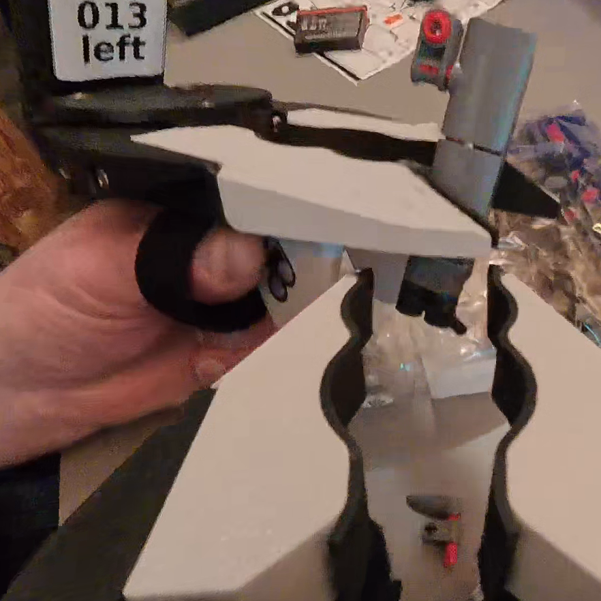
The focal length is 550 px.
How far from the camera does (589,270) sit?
0.711 feet

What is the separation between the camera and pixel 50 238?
21.2 centimetres

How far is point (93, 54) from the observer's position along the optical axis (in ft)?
0.691

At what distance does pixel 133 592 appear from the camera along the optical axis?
0.067 metres

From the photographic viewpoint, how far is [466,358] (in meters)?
0.223

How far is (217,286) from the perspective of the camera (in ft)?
0.516
